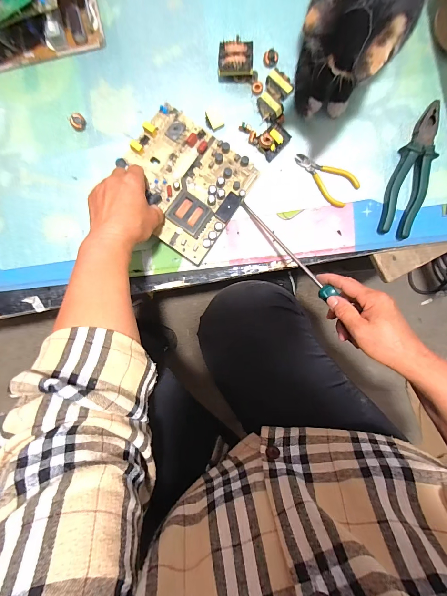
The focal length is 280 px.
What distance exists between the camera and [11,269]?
18.41 inches

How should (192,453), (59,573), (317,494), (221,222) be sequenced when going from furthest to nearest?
(221,222), (192,453), (317,494), (59,573)

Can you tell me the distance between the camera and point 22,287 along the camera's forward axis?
1.562 ft

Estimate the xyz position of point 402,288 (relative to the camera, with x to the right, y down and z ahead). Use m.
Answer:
(0.483, -0.026, 0.756)

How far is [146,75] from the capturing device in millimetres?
439

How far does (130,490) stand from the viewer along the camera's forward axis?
213 millimetres

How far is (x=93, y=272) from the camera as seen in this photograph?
0.292 m

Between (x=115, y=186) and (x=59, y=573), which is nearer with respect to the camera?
(x=59, y=573)

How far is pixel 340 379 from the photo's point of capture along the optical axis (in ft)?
1.083

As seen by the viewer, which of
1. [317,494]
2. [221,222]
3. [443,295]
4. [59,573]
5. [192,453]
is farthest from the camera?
[443,295]

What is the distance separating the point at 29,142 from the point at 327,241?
0.508 meters

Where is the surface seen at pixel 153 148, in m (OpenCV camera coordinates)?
(-0.108, -0.229, 0.431)

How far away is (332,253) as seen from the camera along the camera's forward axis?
465mm

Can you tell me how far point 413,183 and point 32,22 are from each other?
0.628 m

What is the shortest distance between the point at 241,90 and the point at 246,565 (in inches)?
22.08

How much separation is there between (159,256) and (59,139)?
24.5 cm

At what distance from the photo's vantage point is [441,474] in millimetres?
214

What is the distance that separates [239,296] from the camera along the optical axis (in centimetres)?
33.0

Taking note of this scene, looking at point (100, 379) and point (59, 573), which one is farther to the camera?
point (100, 379)

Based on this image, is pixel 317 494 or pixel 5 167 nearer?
pixel 317 494

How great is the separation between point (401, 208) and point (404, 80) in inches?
7.44

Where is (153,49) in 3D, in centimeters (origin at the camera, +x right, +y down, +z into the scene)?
(-10.8, -38.4, 43.5)

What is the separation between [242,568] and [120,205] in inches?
13.92
